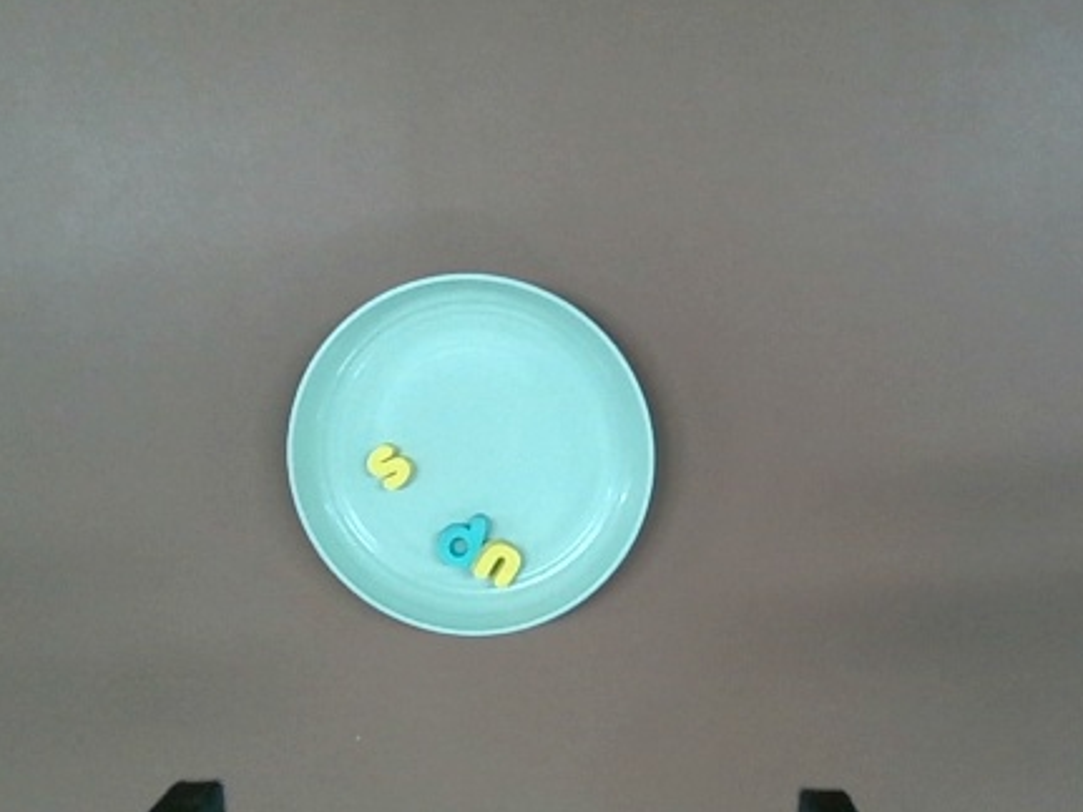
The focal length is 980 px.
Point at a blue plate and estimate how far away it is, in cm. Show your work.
Location: (496, 388)
Opposite edges: (287, 455), (652, 455)
Span in the image = 652 − 287 = 365 px
Physical span ≈ 19.7 cm
Distance = focal length × physical span ÷ span in the image = 980 × 19.7 ÷ 365 = 52.9 cm
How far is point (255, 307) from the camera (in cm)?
53.7
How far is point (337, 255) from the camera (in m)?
0.531
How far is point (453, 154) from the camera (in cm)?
52.0
